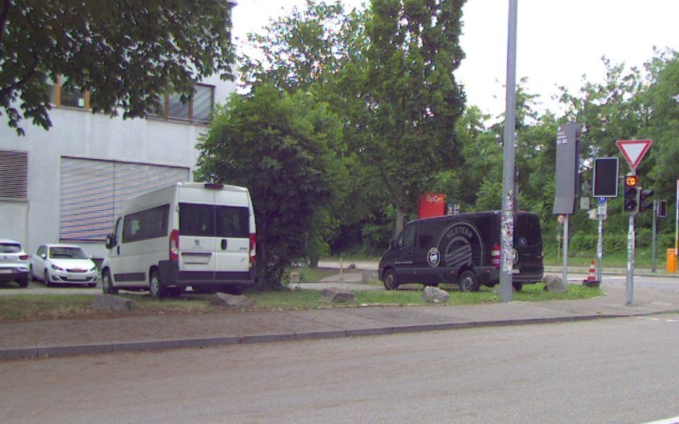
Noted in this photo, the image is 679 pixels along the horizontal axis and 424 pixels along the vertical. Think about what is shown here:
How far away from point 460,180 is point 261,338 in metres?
57.1

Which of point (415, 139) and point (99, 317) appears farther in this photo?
point (415, 139)

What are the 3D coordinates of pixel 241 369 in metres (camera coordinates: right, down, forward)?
(-1.19, 1.83, 8.04)

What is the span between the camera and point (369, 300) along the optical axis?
15098 mm

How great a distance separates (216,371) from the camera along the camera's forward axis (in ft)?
26.1

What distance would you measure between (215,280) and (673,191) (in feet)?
142

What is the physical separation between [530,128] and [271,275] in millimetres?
38371

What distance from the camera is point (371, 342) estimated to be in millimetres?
10346

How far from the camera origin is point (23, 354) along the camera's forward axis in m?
8.55

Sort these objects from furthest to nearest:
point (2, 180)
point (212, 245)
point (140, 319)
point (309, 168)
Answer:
1. point (2, 180)
2. point (309, 168)
3. point (212, 245)
4. point (140, 319)

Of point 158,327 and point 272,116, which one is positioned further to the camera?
point 272,116

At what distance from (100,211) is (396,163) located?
1277cm

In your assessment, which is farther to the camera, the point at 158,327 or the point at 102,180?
the point at 102,180

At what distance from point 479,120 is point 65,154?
4601 centimetres

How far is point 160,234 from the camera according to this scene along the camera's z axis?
46.1 ft

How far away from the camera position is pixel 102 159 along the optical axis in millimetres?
28884

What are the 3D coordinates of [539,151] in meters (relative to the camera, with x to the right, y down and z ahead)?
(15.36, -4.45, 54.06)

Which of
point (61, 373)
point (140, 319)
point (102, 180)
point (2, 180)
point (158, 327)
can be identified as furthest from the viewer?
point (102, 180)

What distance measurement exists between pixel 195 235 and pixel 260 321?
10.9 ft

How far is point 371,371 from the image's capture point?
8149mm

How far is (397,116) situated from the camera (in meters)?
28.0

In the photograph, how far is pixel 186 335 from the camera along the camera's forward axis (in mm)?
9896

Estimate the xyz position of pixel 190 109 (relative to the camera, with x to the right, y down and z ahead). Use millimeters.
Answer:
(-6991, -4609, 31645)
